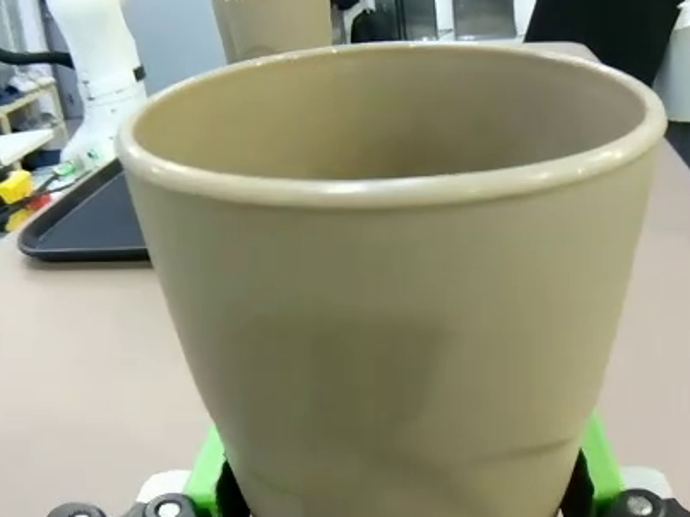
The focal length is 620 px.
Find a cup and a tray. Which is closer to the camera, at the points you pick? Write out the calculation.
Cup: at (392, 230), depth ~ 6.2 cm
Tray: at (91, 228), depth ~ 50.0 cm
Comparison: 6.2 < 50.0
Answer: cup
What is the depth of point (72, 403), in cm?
28.5
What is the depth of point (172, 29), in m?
4.287
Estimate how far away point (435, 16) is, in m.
4.284
